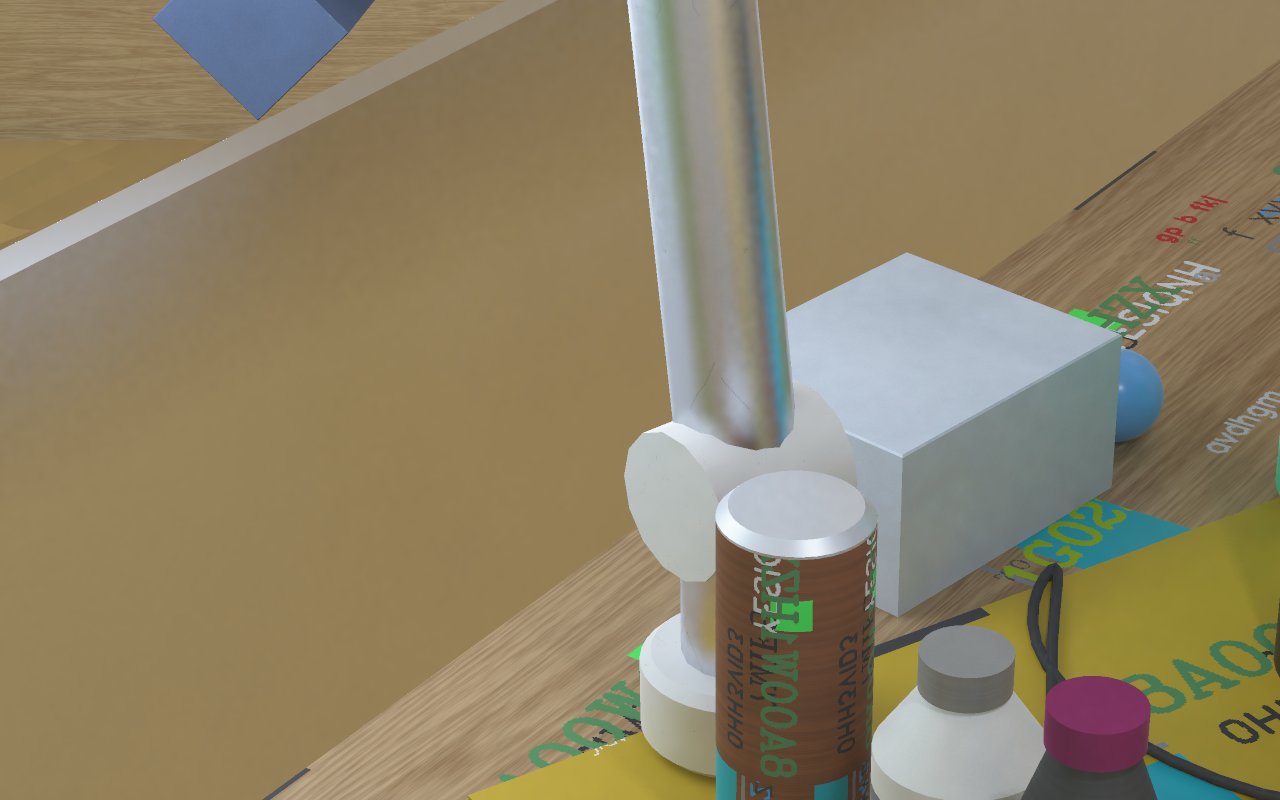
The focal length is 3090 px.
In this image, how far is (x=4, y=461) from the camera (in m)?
1.227

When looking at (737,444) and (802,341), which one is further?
(802,341)

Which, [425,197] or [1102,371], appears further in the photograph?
[425,197]

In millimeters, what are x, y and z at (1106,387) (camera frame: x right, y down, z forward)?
(189, -5, 1252)

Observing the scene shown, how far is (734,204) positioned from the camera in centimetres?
102.2

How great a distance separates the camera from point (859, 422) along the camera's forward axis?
3.889ft

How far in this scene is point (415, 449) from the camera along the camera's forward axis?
1.457 meters

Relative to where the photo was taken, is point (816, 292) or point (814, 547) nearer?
point (814, 547)

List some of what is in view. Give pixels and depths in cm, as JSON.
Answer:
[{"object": "box", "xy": [958, 414], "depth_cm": 119.0}]

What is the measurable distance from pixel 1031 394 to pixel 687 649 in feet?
0.650

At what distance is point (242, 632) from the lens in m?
1.385

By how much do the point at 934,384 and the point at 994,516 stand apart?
0.059 m

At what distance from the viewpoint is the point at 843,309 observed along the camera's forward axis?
1.270 meters

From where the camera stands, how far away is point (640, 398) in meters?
1.612

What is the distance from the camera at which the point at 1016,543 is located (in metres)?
1.242

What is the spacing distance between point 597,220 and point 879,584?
1.278ft

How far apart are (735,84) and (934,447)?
221 mm

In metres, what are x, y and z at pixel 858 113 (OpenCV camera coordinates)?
(0.122, -0.160, 1.721)
